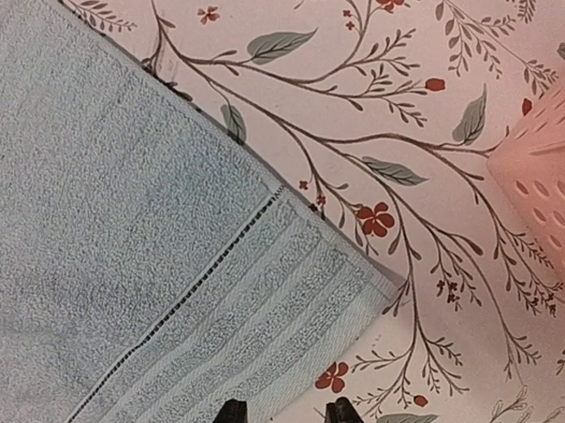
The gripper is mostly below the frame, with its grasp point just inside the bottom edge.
- forward end effector travel left to the pink basket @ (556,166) (mm): 28
- TCP approach offset of the towel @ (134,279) (mm): 78
- the towel side relative to gripper (left/right): left
- the pink basket lateral offset from the fingertips (mm; count right as positive): 86
- the pink basket vertical offset from gripper line, tool frame (mm; use signs: + is down): -65
